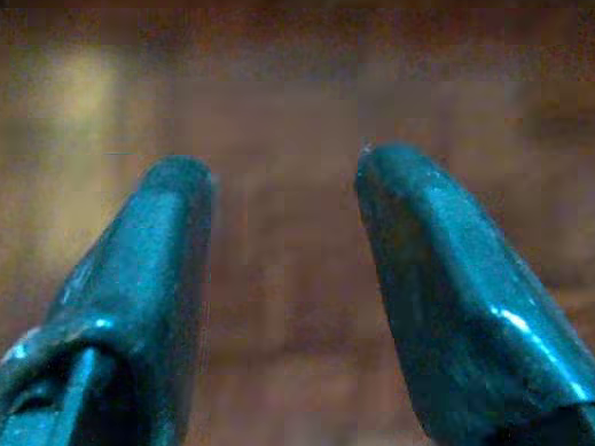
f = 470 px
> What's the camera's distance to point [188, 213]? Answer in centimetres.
Approximately 7.1 cm.
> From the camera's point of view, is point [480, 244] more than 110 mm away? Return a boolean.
False
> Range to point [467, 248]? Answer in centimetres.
6.1 cm.
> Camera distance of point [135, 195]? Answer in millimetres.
It's 69 mm away.
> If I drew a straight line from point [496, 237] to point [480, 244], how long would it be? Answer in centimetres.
Around 0.4 cm, point to point.
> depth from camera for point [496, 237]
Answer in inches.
Its depth is about 2.5 in.
